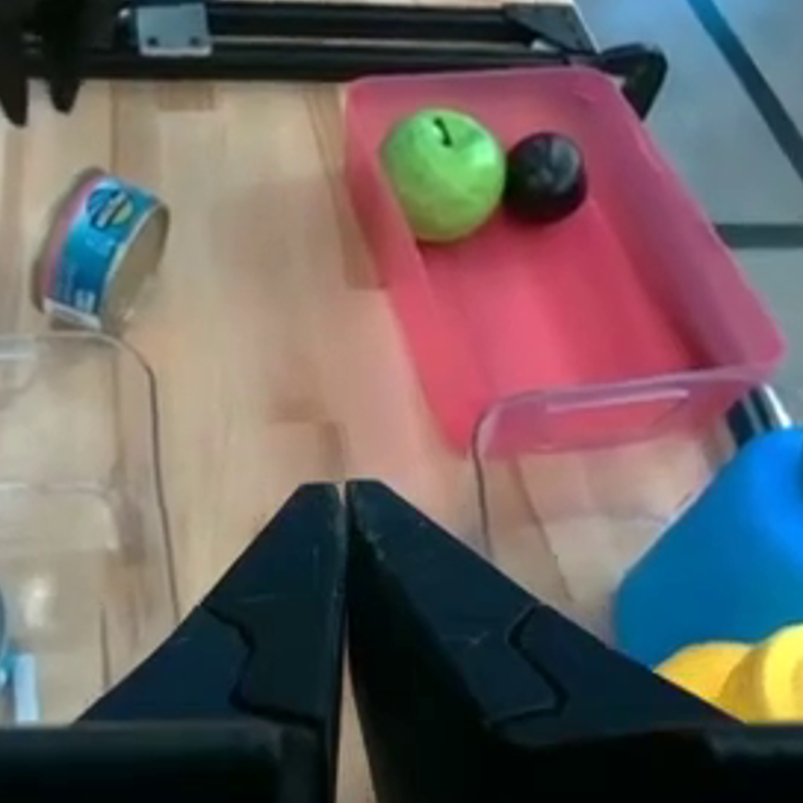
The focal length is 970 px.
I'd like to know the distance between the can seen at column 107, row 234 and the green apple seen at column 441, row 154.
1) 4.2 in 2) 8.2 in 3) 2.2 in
2
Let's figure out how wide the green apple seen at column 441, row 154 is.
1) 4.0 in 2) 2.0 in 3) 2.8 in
3
